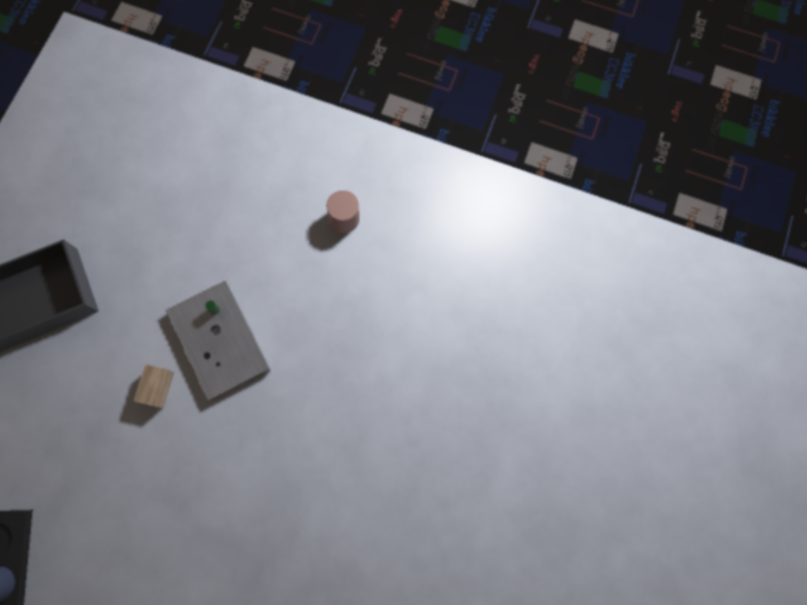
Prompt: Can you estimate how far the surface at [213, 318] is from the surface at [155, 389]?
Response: 9 cm

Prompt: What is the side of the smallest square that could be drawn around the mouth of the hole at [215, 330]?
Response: 1 cm

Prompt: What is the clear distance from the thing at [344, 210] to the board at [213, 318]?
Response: 12 cm

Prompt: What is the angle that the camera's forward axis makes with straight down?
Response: 14 degrees

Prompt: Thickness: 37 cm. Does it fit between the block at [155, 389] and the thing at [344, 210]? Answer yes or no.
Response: no

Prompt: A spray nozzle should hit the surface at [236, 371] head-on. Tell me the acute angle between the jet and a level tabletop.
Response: 90 degrees

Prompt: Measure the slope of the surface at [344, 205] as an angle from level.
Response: 0 degrees

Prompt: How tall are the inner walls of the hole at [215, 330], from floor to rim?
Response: 1 cm

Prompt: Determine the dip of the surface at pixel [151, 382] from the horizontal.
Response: 0 degrees

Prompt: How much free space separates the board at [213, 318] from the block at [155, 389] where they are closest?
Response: 2 cm

